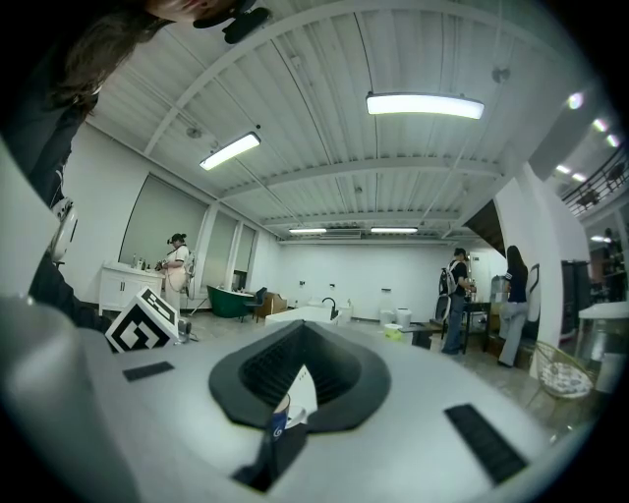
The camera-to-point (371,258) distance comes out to 441 centimetres.
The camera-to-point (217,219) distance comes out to 337 centimetres.
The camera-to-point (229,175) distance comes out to 253 centimetres.
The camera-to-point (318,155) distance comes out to 199 centimetres.
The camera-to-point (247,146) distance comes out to 151 centimetres.
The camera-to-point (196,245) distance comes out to 292 centimetres.
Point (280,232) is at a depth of 498 centimetres.
